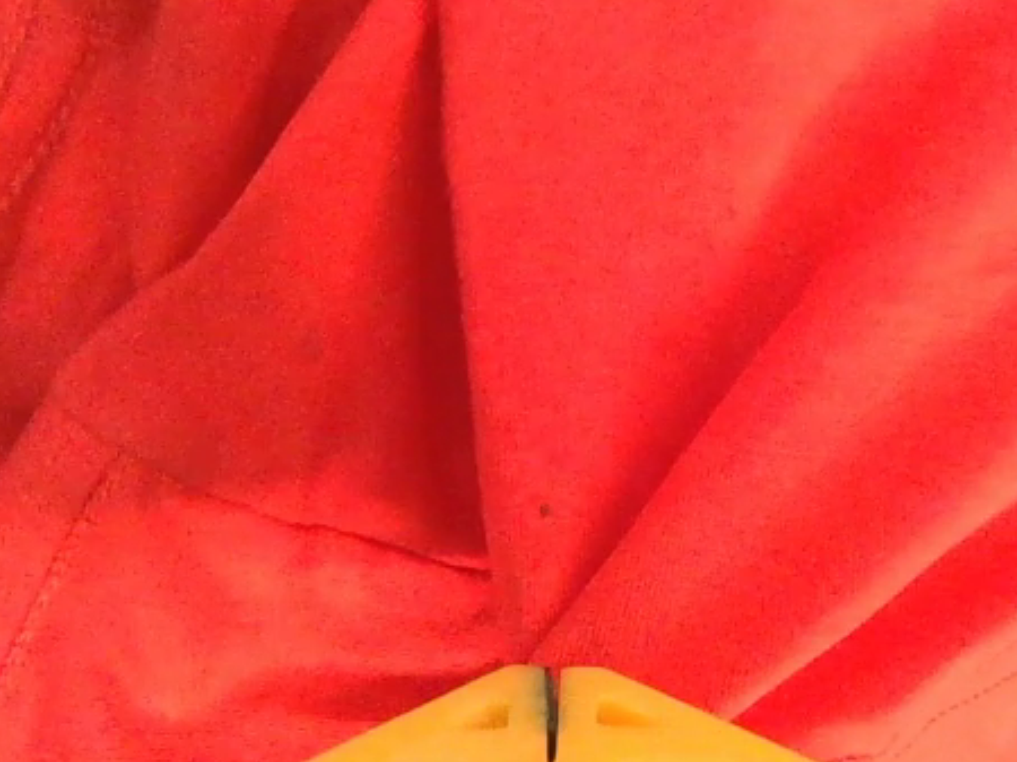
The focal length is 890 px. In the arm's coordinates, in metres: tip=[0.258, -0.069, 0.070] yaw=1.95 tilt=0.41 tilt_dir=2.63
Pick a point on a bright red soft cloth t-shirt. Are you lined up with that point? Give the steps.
Bright red soft cloth t-shirt: at (392, 272)
Spot straight below the gripper: (487, 605)
Error right in the picture ≈ -0.008 m
Error up in the picture ≈ 0.044 m
Picture right, in the arm's axes = (cos(yaw), sin(yaw)) = (cos(1.95), sin(1.95)) = (-0.370, 0.929)
Picture up, in the arm's axes = (-sin(yaw), cos(yaw)) = (-0.929, -0.370)
Move = error right · picture right + error up · picture up = -0.008 · (-0.370, 0.929) + 0.044 · (-0.929, -0.370) = (-0.038, -0.024) m
New position = tip + move = (0.258, -0.069) + (-0.038, -0.024) = (0.220, -0.093) m
Length of the move = √((-0.038)² + (-0.024)²) = 0.045 m
Lined up (within 0.02 m)? 0.045 ≥ 0.02, so no
